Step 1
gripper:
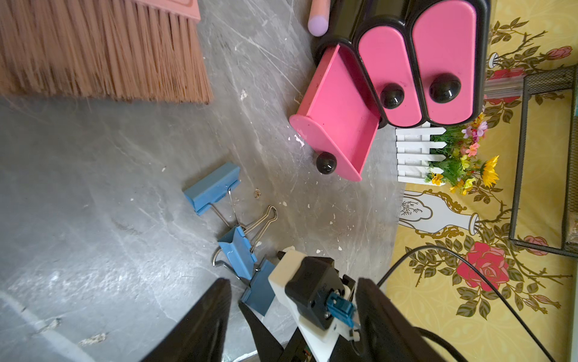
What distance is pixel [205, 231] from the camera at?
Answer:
19.8 cm
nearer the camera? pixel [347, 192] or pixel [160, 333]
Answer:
pixel [160, 333]
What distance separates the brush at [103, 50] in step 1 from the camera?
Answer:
12.7 cm
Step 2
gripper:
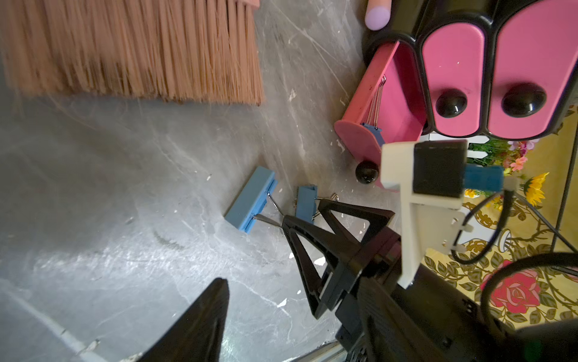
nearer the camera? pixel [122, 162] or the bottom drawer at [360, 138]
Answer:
pixel [122, 162]
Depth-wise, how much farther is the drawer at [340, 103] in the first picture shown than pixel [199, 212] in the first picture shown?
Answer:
14.8 cm
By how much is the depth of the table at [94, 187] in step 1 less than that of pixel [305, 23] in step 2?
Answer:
5.0 cm
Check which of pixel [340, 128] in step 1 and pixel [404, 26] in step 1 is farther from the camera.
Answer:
pixel [340, 128] in step 1
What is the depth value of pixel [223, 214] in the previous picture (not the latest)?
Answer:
21.1 cm
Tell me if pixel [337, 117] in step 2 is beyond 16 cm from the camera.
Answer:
yes
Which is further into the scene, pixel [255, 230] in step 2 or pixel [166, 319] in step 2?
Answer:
pixel [255, 230] in step 2
